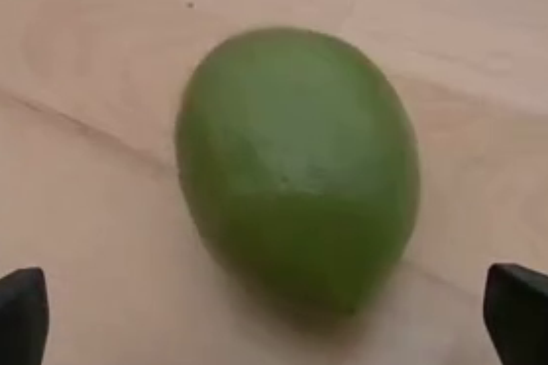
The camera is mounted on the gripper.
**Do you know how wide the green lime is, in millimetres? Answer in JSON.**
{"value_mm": 49}

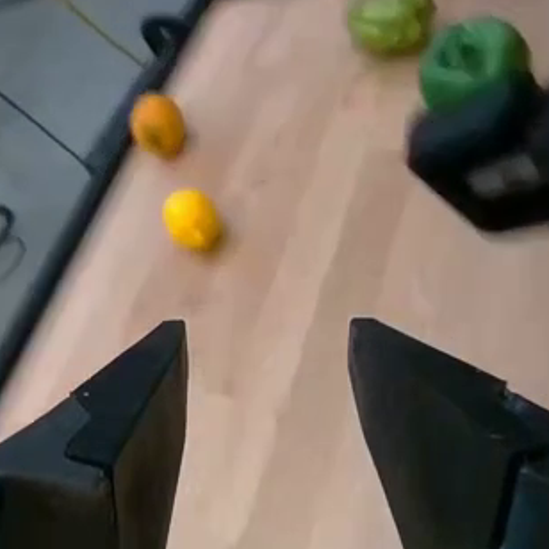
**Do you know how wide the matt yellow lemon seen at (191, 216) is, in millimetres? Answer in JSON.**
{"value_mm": 48}

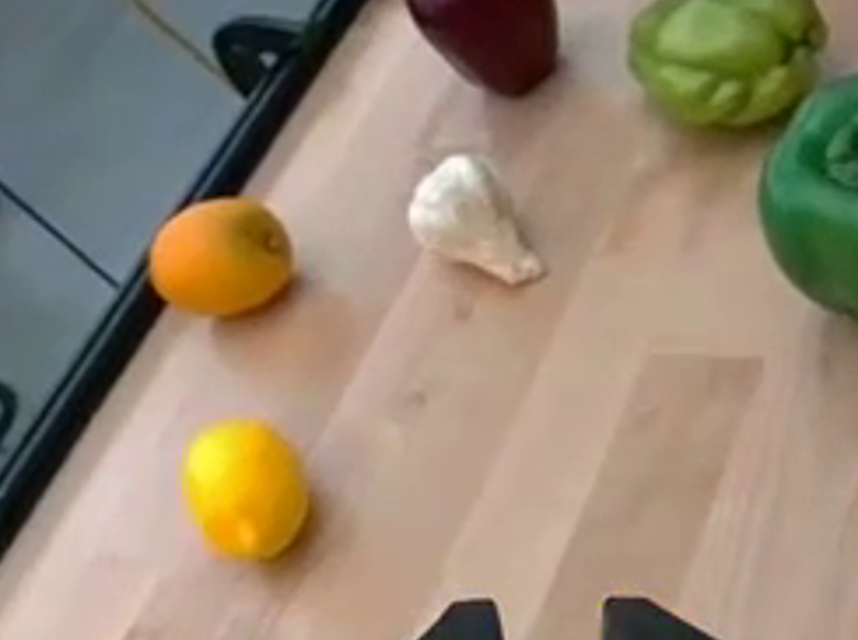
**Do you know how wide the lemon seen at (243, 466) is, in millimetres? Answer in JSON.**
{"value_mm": 49}

